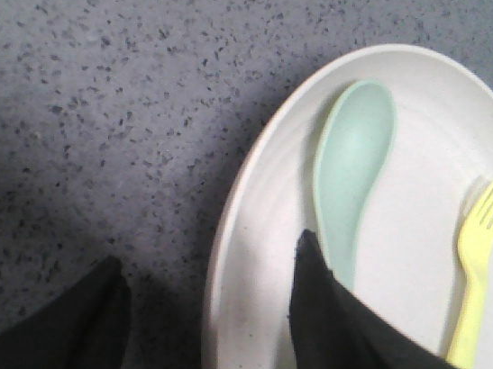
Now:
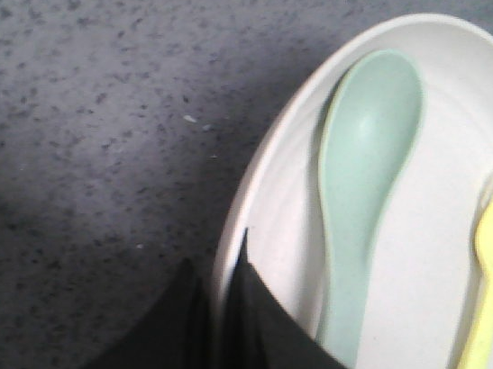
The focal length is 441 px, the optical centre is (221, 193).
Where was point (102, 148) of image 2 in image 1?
[190, 167]
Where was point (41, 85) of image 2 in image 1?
[141, 108]
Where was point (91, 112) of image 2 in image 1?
[182, 133]
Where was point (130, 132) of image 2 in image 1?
[215, 153]
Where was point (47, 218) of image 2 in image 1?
[140, 232]
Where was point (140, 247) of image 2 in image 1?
hidden
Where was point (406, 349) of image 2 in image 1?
out of view
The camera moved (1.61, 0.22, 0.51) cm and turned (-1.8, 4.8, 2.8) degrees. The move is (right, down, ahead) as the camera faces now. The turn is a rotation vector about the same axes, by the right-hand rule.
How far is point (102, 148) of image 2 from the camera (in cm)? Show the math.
Same point in image 1: (190, 167)
Lens distortion: small
With the camera's turn undone = (190, 167) rotated by (1.8, -4.8, -2.8) degrees = (151, 155)
Disparity in x = 151 - 102 = 49 px
Pixels from centre = 151 - 221 = -70 px
Depth = (focal length * move right - pixels from centre * move ahead) / disparity = (441 * 1.61 - (-70) * 0.51) / 49 = (710.01 - (-35.7)) / 49 = 745.71 / 49 = 15.2 cm
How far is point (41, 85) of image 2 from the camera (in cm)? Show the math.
Same point in image 1: (141, 108)
Lens distortion: small
With the camera's turn undone = (141, 108) rotated by (1.8, -4.8, -2.8) degrees = (97, 97)
Disparity in x = 97 - 41 = 56 px
Pixels from centre = 97 - 221 = -124 px
Depth = (focal length * move right - pixels from centre * move ahead) / disparity = (441 * 1.61 - (-124) * 0.51) / 56 = (710.01 - (-63.24)) / 56 = 773.25 / 56 = 13.8 cm
